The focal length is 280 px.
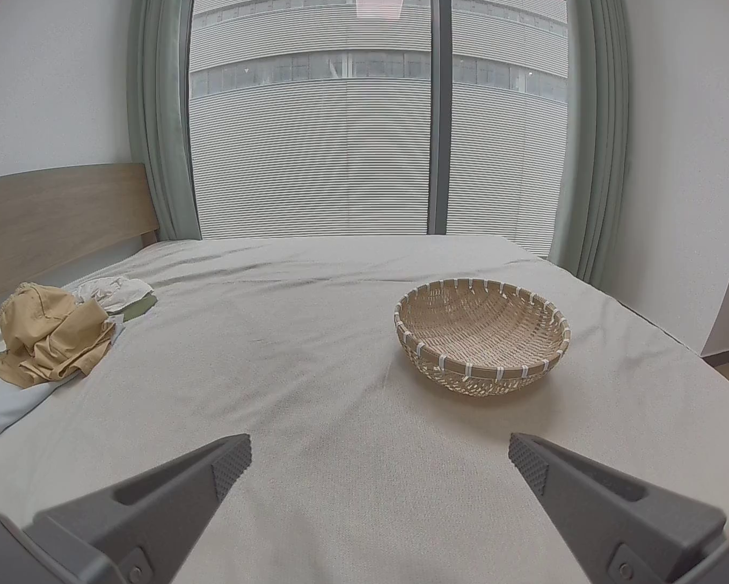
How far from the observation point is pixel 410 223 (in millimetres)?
1560

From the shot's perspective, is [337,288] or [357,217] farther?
[357,217]

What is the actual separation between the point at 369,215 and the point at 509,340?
1.222 meters

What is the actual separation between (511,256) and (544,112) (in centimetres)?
93.4

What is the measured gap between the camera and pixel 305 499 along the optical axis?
22.9cm

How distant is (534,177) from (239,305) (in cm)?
156.7

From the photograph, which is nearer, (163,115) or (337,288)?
(337,288)

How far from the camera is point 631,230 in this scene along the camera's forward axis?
1.145 meters

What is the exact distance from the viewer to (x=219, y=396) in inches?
14.60

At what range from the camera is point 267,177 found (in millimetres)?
1454

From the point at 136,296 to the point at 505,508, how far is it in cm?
91.1

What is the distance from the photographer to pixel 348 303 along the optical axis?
25.46 inches

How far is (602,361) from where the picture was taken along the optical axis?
388 mm

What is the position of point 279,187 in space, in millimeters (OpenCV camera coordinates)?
(-476, -582, 1474)

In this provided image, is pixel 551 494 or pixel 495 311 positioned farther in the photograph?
pixel 495 311

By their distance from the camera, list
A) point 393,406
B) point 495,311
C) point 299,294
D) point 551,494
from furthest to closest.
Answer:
point 299,294
point 495,311
point 393,406
point 551,494

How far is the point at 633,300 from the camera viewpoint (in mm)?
1140

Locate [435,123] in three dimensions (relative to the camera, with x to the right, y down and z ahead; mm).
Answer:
(359, -873, 1285)

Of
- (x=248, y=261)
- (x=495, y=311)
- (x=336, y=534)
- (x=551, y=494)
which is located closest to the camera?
(x=551, y=494)

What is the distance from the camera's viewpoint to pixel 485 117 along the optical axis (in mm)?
1236

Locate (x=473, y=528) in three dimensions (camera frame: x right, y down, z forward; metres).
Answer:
(0.095, 0.210, 0.189)

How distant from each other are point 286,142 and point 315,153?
0.170 metres

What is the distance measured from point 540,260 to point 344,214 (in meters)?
1.027
